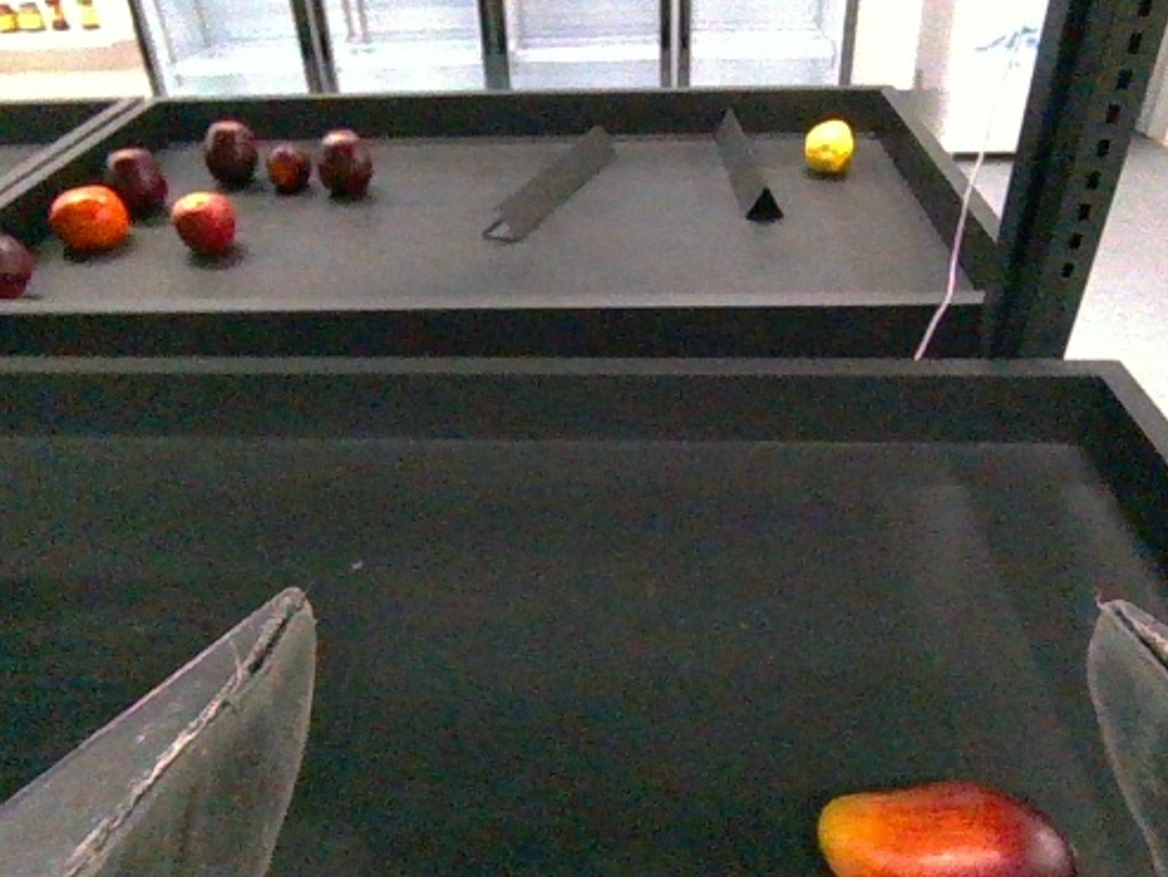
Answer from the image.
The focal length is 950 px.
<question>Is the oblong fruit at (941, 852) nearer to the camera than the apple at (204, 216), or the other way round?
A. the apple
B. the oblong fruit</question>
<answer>B. the oblong fruit</answer>
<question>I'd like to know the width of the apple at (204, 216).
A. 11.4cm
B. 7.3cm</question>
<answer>B. 7.3cm</answer>
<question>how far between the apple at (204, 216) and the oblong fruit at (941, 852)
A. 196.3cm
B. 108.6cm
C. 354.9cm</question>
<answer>B. 108.6cm</answer>
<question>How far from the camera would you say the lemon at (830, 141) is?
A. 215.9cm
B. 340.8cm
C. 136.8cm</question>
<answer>C. 136.8cm</answer>
